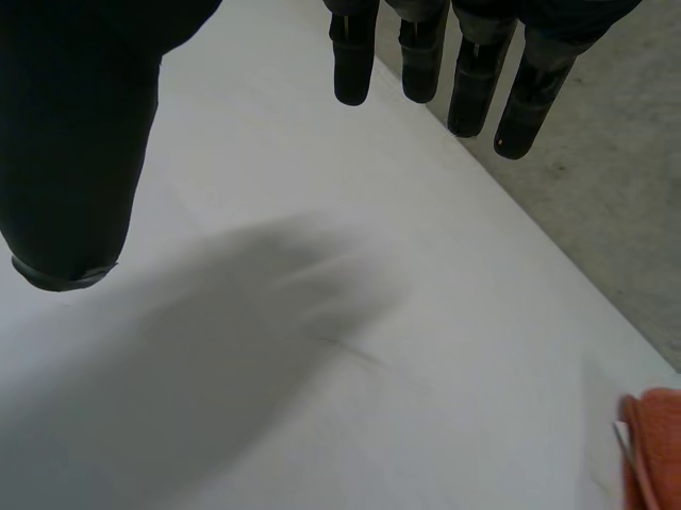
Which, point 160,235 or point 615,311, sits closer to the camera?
point 160,235

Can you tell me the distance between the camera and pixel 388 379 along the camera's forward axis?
0.773 ft

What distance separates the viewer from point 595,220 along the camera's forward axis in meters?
0.59

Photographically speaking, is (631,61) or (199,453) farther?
(631,61)

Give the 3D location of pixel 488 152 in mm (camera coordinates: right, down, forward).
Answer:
(236, -154, 650)

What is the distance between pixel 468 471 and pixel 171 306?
0.583 ft

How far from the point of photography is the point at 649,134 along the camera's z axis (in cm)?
53.4

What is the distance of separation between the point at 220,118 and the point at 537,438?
12.38 inches

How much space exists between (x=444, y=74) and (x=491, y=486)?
602 mm

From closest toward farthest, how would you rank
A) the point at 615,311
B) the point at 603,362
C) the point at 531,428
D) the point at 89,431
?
the point at 89,431
the point at 531,428
the point at 603,362
the point at 615,311

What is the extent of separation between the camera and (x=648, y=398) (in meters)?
0.35

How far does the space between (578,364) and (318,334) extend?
11.55 inches

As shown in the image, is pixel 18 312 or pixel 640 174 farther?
pixel 640 174

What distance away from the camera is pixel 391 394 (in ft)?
0.75

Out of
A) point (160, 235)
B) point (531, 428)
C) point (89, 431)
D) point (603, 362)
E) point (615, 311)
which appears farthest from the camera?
point (615, 311)

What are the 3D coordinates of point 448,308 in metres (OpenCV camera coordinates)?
(0.085, 0.044, 0.320)

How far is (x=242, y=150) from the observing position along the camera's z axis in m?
0.30

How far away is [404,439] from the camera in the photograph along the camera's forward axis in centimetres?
21.5

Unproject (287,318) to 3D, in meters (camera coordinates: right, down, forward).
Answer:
(-0.026, 0.035, 0.222)

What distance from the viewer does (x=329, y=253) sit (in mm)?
279

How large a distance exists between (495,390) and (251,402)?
0.601 feet

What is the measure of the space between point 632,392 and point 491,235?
0.21 m

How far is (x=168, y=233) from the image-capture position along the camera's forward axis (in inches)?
8.36
